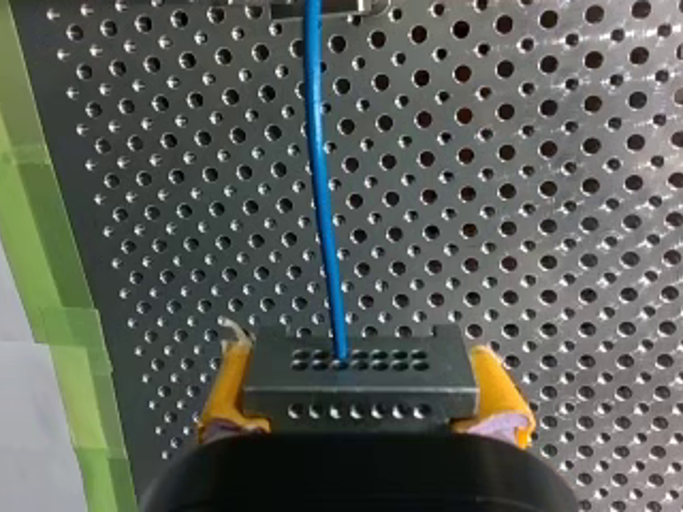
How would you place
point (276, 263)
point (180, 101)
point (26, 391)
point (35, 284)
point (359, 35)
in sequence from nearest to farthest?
point (359, 35)
point (180, 101)
point (276, 263)
point (35, 284)
point (26, 391)

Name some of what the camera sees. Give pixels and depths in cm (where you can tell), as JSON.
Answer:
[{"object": "connector", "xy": [359, 370]}, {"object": "blue cable", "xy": [323, 193]}, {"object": "perforated table", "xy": [588, 214], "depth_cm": 32.8}]

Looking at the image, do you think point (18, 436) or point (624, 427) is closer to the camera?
point (624, 427)

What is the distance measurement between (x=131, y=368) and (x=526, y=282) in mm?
254

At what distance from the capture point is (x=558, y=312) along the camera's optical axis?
0.349m

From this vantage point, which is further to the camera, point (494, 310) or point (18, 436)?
point (18, 436)

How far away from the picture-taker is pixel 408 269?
1.173 feet

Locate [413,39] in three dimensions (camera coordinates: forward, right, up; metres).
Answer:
(0.318, 0.035, 0.106)

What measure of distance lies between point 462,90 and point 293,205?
108mm

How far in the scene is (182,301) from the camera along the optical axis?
15.47 inches

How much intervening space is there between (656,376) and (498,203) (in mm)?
133

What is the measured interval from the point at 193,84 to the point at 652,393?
302mm

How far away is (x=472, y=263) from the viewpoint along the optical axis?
0.354 meters

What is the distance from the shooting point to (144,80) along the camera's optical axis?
34.8 centimetres

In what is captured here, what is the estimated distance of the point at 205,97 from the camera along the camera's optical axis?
344 mm

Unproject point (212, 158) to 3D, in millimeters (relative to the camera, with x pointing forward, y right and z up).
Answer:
(356, -71, 53)

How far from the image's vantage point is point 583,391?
0.367 m

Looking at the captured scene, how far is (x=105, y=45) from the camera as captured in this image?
34.5 cm
